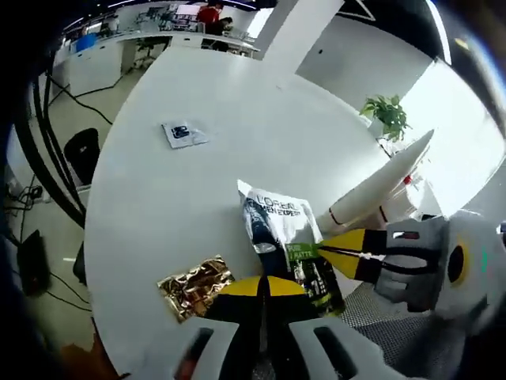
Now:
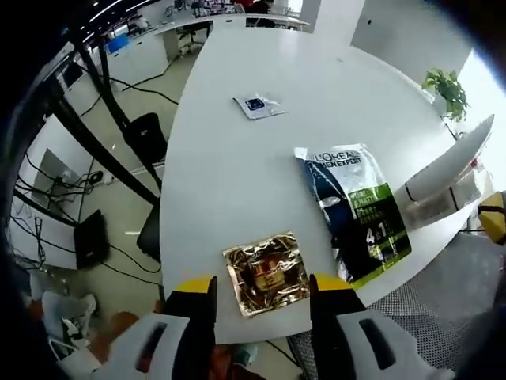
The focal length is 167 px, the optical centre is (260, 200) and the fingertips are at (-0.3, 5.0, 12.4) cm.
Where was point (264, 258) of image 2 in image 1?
[198, 284]
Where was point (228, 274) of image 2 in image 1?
[166, 305]
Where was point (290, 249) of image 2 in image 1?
[221, 272]
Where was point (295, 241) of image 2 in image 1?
[224, 264]
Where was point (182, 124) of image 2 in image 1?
[110, 148]
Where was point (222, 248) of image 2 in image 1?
[156, 280]
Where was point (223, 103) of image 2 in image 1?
[150, 129]
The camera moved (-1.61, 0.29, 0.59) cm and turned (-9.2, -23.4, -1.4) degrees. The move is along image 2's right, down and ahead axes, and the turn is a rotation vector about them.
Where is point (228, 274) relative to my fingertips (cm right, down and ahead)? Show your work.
Same point in image 1: (166, 305)
Lens distortion: too large to triangulate
Estimated depth ≈ 12.9 cm
Right of the camera ≈ -2.8 cm
Down from the camera ≈ 6.2 cm
Offset = (right, down, depth) − fingertips = (-2.8, 6.2, 12.9) − (-0.3, 5.0, 12.4) = (-2.5, 1.2, 0.5) cm
Between the fingers? maybe
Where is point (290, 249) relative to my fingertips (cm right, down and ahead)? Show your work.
Same point in image 1: (221, 272)
Lens distortion: too large to triangulate
Estimated depth ≈ 14.0 cm
Right of the camera ≈ 2.6 cm
Down from the camera ≈ 4.3 cm
Offset = (right, down, depth) − fingertips = (2.6, 4.3, 14.0) − (-0.3, 5.0, 12.4) = (2.9, -0.7, 1.6) cm
Between the fingers? no
